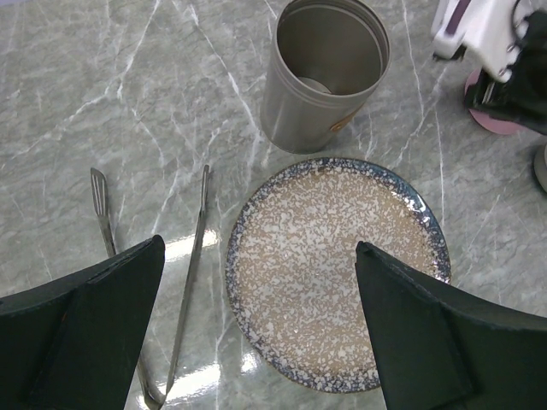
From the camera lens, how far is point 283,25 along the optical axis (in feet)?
1.02

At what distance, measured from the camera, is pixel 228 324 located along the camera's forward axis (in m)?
0.39

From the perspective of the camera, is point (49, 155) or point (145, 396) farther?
point (49, 155)

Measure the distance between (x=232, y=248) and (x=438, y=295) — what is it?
31.1 cm

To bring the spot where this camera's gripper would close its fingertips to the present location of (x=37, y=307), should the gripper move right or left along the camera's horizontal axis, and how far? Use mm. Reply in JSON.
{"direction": "left", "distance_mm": 46}

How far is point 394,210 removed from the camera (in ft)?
1.39

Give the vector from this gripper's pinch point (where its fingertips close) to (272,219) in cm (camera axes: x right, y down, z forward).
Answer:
(0.6, -0.2, 25.5)

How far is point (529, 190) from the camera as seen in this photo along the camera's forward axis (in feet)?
1.51

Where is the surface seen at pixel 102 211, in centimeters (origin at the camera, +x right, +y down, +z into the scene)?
(-20.1, 0.5, 39.3)

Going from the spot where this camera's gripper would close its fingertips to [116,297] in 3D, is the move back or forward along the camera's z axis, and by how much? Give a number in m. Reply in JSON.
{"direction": "back", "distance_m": 0.044}

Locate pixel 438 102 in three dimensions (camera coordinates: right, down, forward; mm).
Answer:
(232, -146, 466)

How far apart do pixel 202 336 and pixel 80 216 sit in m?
0.20

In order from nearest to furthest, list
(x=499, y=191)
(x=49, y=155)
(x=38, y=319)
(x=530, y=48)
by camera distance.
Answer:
(x=38, y=319)
(x=530, y=48)
(x=49, y=155)
(x=499, y=191)

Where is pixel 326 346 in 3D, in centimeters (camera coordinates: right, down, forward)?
(6.4, 16.3, 38.9)

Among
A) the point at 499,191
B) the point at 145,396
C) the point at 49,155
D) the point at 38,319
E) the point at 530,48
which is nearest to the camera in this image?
the point at 38,319

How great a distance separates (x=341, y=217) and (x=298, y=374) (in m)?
0.19

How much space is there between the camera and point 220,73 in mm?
437

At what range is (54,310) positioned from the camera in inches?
2.97

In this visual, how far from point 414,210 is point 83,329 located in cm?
40.6

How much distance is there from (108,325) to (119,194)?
1.089 ft

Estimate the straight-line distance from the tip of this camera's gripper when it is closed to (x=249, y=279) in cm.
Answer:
25.0

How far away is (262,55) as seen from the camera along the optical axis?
0.45 m

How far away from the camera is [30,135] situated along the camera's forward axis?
39.8 cm

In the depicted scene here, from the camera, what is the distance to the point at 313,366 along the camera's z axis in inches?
15.01

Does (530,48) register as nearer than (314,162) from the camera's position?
Yes

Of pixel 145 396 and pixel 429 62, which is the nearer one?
pixel 145 396

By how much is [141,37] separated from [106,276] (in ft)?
1.41
